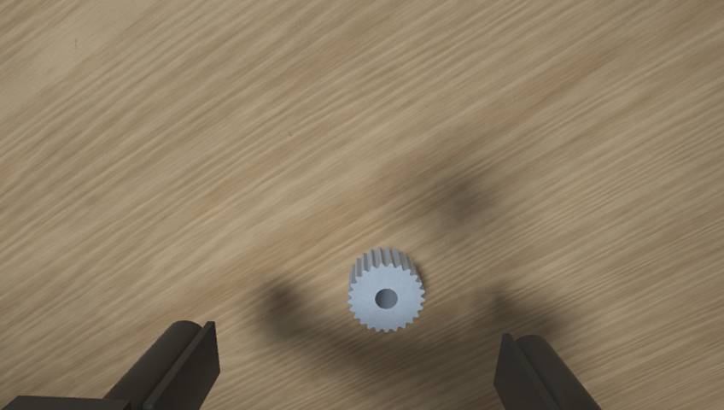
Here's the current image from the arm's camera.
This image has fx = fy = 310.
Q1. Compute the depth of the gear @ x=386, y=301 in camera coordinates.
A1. About 13.6 centimeters from the camera.

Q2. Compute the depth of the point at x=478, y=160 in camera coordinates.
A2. About 13.3 centimeters from the camera.

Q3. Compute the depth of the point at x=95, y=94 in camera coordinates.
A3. About 12.5 centimeters from the camera.

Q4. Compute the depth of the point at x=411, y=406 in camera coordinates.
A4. About 16.6 centimeters from the camera.

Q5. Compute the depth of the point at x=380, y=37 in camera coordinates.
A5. About 12.1 centimeters from the camera.

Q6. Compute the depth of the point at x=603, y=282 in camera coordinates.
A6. About 14.8 centimeters from the camera.

